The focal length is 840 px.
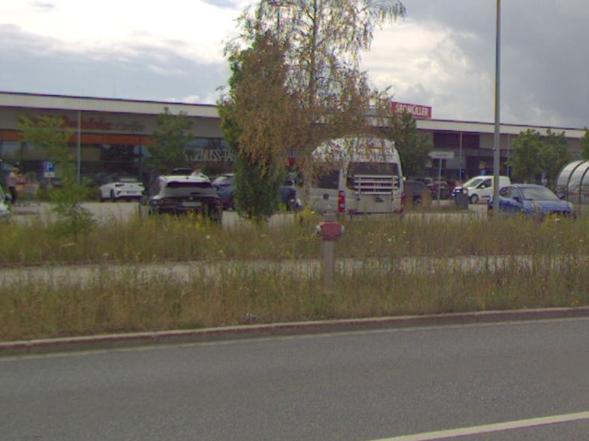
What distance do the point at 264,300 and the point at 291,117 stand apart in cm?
806

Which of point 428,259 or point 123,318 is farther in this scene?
point 428,259

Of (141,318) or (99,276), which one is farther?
(99,276)

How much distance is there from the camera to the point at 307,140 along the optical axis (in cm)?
1626

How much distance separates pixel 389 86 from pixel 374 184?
7648 mm

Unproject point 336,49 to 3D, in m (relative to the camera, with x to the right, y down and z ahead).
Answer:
(0.87, -3.40, 17.47)

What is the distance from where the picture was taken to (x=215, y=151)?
67.1 metres

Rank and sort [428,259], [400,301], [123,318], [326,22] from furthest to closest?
[326,22], [428,259], [400,301], [123,318]

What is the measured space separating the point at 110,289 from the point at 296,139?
758 centimetres

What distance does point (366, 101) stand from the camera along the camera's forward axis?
16332 millimetres

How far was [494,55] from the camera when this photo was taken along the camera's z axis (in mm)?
24292

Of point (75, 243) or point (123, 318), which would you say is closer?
point (123, 318)

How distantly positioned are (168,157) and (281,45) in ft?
138

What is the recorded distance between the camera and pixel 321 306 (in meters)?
9.07

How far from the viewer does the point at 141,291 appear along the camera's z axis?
30.1ft

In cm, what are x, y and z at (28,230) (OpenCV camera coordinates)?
(-413, 12, 1475)

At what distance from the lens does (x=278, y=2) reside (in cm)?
1691

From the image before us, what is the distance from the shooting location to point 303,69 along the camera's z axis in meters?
15.6

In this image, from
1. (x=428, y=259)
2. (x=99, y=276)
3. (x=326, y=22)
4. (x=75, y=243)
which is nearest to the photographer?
(x=99, y=276)

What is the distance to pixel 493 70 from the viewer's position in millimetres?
24329

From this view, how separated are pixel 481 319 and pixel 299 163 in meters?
7.68

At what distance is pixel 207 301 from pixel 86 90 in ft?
168

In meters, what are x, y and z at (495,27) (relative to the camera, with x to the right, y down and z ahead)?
(5.90, -5.52, 24.30)
